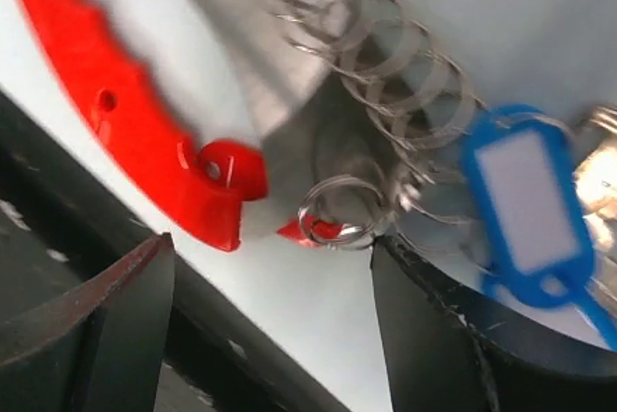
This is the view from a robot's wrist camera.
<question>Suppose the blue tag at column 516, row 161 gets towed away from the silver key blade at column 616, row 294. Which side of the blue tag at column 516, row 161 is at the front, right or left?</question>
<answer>Left</answer>
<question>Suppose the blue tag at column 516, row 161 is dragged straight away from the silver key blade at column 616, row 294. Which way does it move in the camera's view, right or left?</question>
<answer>Left</answer>
